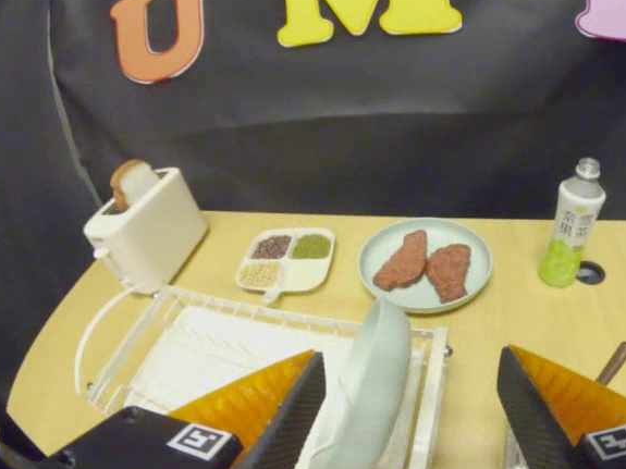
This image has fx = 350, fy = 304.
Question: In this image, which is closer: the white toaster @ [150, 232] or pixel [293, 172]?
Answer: The white toaster @ [150, 232].

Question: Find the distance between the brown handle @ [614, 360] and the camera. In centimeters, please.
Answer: 18 centimeters.

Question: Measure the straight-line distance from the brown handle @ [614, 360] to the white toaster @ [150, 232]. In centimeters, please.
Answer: 66 centimeters.

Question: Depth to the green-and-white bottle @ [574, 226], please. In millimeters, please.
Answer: 337 millimeters.

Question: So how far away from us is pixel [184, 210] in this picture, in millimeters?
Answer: 659 millimeters.

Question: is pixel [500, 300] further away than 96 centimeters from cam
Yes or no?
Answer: No.

